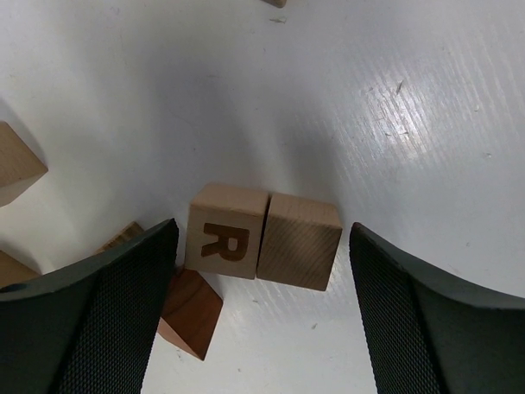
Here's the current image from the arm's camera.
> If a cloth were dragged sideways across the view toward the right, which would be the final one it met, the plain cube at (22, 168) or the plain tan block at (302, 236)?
The plain tan block
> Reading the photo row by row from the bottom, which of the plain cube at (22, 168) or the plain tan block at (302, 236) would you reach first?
The plain tan block
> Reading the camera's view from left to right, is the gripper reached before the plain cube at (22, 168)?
No
